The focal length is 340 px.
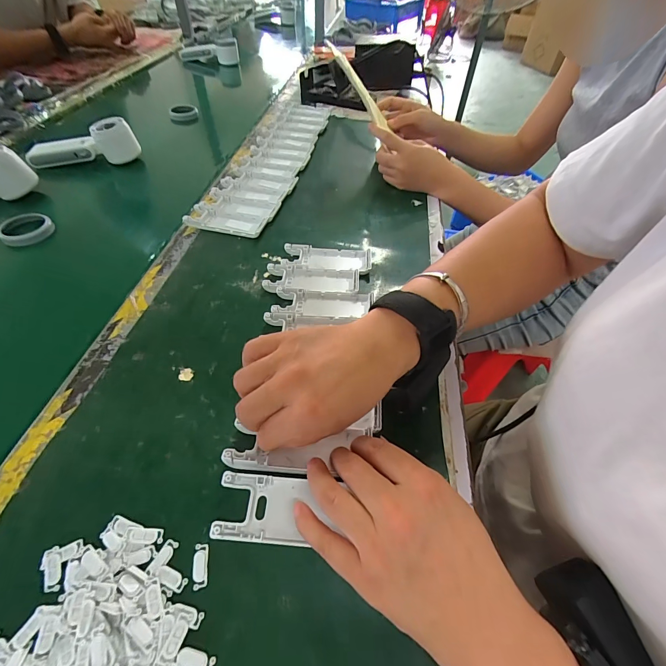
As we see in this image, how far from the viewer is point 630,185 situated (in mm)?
208

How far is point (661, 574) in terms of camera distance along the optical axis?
14.0cm

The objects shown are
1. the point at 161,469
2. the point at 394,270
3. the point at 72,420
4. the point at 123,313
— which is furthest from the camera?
the point at 394,270

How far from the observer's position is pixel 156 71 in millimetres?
1086

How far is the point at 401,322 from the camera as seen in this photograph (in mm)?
227

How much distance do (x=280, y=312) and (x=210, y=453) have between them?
147mm

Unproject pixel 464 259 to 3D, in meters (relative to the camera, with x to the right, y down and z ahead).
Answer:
(0.103, -0.058, 0.265)

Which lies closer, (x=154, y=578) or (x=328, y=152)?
(x=154, y=578)

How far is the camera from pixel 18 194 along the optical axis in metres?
0.50

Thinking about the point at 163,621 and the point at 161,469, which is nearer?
the point at 163,621

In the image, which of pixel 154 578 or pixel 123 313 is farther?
pixel 123 313

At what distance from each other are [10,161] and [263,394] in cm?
57.3

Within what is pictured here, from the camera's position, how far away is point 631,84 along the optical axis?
0.42 meters

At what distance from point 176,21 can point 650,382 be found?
1.83 m

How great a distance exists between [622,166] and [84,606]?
0.41 m

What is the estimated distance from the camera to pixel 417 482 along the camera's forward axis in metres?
0.18

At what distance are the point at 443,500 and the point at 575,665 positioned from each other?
85 millimetres

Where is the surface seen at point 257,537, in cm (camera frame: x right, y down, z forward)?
(-4.7, 12.8, 21.3)

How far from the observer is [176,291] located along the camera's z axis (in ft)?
1.22

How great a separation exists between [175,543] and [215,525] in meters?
0.03

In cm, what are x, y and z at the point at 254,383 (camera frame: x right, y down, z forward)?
(-5.1, 3.3, 22.0)

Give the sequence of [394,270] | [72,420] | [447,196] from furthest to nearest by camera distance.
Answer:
[447,196]
[394,270]
[72,420]

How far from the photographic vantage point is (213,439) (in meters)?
0.26
